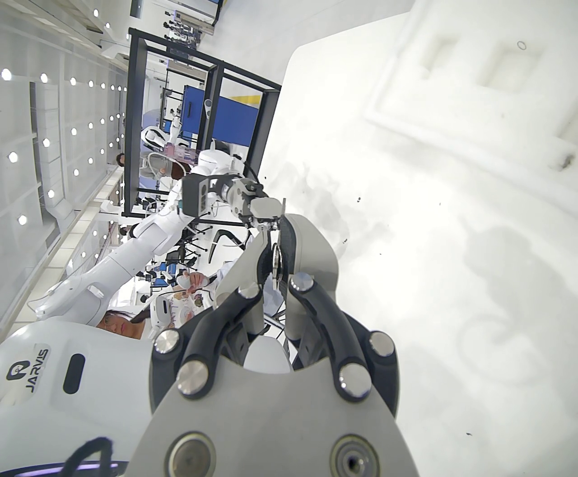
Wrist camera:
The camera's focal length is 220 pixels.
Is point column 478, row 422 less than 0.1 metres from the camera? Write 1 for yes and 0 for no.
Answer: 0
am i right that point column 246, row 60 is further from camera than point column 84, row 166
Write 1 for yes and 0 for no.
Answer: 0
which of point column 253, row 96 and point column 70, row 171 does the camera see from farther away
Answer: point column 70, row 171
What's the range from the camera to point column 409, row 406? Use metres. Just the number.
Answer: 0.29
How far is it from point column 90, row 62 over to point column 409, row 406? Use metres. Just the number.
Answer: 7.01
Where along the depth axis is point column 90, row 62, counting from the camera? Use metres. Just the number.
Answer: 4.23
